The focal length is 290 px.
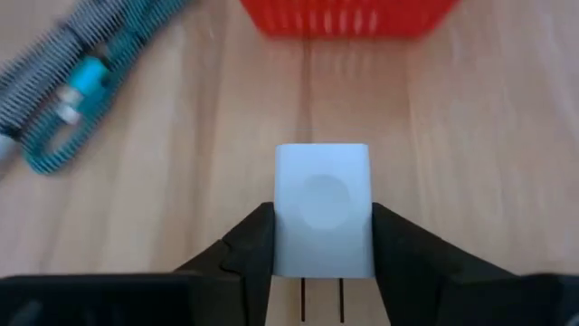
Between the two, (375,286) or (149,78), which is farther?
(149,78)

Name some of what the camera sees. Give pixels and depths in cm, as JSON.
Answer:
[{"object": "small white cube", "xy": [322, 208], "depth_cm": 9.7}]

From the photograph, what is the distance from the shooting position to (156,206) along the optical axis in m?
0.136

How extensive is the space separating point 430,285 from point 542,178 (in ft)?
0.333

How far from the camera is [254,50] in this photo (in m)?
0.157

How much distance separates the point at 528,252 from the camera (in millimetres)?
117

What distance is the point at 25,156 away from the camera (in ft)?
0.472

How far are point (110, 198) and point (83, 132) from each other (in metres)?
0.037

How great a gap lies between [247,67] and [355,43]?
5.8cm

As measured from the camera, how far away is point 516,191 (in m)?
0.124

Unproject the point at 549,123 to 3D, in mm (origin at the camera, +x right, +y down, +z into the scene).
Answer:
(117, -19, 131)

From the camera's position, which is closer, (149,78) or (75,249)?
(75,249)

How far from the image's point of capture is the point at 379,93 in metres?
0.143

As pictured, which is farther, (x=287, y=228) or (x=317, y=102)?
(x=317, y=102)

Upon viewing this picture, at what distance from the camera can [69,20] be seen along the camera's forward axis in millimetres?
155

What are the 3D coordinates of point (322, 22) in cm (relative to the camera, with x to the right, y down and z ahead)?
(1.5, -6.9, 14.1)

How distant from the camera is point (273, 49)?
15.7 cm
